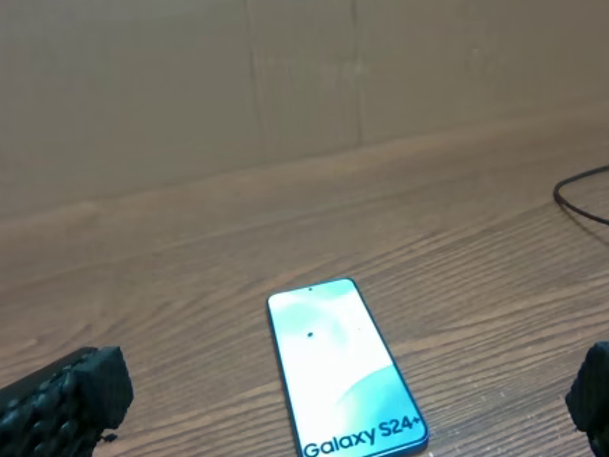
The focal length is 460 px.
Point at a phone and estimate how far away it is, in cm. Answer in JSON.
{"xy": [356, 421], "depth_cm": 26.8}
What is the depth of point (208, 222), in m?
0.502
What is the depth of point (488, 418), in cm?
27.3
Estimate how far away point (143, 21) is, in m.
0.516
